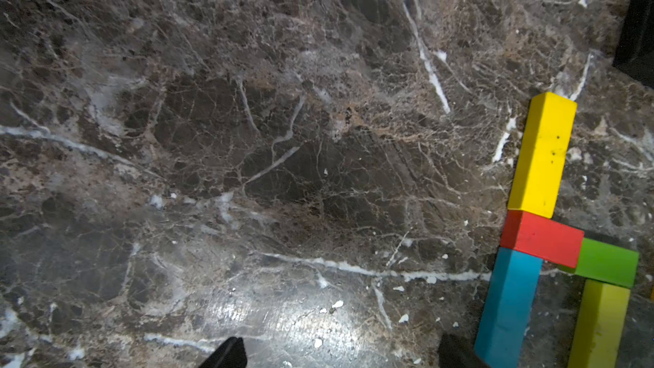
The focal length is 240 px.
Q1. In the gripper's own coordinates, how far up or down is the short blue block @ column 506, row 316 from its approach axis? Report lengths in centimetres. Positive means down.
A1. 6.5

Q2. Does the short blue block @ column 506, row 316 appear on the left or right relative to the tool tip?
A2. right

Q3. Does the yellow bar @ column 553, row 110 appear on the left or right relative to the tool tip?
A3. right

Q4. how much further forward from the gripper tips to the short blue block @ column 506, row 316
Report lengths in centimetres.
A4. 6.9

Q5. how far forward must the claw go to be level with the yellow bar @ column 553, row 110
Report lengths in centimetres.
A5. 14.0

